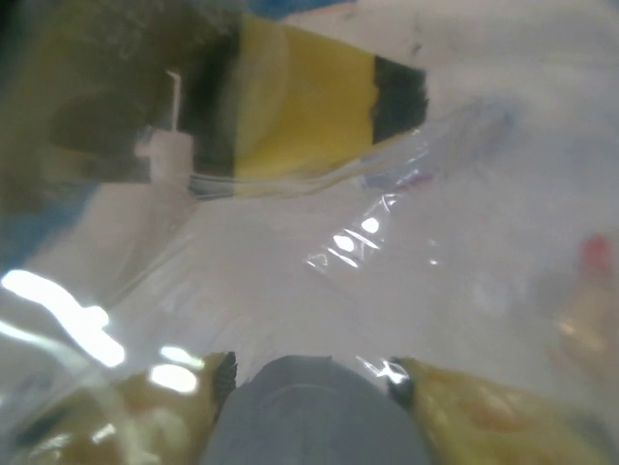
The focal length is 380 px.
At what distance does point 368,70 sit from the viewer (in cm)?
11.3

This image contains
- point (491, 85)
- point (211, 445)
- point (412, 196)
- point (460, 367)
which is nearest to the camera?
point (211, 445)

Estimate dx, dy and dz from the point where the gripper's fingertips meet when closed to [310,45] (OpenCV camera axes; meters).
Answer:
(0.000, -0.089, 0.018)

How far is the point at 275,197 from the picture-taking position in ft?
1.637

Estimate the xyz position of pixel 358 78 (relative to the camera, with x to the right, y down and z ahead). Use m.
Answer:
(0.015, -0.046, 0.114)

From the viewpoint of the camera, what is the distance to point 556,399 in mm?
241

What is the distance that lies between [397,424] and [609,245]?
0.990ft

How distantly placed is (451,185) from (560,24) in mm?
228

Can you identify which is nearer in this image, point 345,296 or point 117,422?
point 117,422

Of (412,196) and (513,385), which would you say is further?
(412,196)

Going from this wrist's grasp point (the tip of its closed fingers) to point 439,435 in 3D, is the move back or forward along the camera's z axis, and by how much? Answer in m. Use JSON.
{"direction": "back", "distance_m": 0.036}

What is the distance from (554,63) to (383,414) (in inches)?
19.30

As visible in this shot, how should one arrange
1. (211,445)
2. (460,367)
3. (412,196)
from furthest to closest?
(412,196), (460,367), (211,445)

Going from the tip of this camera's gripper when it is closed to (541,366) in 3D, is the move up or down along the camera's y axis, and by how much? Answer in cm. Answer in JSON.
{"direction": "down", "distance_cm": 5.7}

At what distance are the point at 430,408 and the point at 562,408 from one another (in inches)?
8.94

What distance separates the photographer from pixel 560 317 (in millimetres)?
268

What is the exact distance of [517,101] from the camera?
0.412 metres

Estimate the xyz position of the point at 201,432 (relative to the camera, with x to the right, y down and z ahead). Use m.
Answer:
(-0.017, 0.032, 0.060)

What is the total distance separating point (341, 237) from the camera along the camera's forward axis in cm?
40.8

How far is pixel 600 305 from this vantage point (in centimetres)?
25.9

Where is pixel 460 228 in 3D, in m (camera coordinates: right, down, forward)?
(0.143, -0.004, 0.354)

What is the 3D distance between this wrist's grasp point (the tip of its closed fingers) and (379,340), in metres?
0.245

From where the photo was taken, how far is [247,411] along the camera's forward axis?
68mm

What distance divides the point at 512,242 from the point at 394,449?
304mm

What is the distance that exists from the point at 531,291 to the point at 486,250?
0.170 feet

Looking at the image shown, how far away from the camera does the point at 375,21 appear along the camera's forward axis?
1.840 ft
